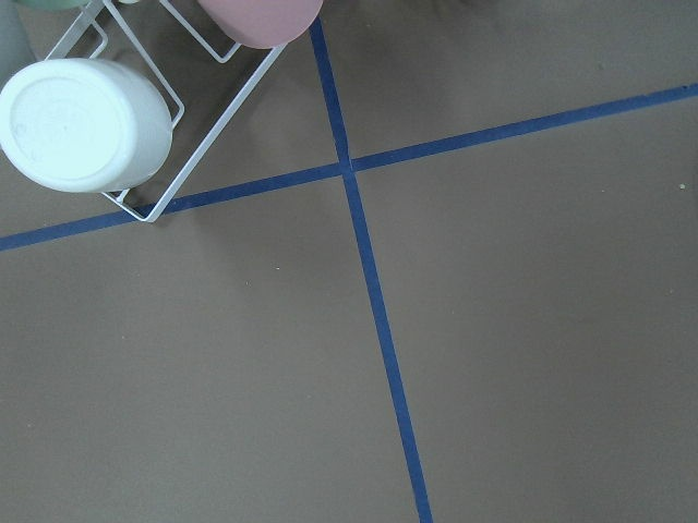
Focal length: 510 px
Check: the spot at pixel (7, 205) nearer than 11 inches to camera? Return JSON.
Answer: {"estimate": false}
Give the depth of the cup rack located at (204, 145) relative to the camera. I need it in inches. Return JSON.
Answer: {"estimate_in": 14.7}
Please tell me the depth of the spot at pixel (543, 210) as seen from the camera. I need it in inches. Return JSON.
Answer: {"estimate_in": 15.1}
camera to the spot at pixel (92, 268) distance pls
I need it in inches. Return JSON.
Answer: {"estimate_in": 14.8}
